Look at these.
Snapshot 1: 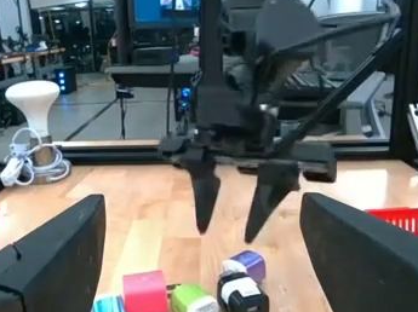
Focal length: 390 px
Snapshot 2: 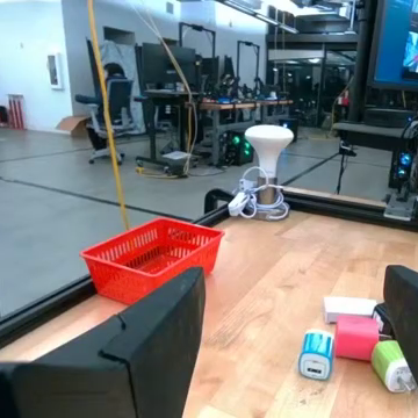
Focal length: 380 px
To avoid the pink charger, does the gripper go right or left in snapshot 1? right
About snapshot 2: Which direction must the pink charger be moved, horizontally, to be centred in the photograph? left
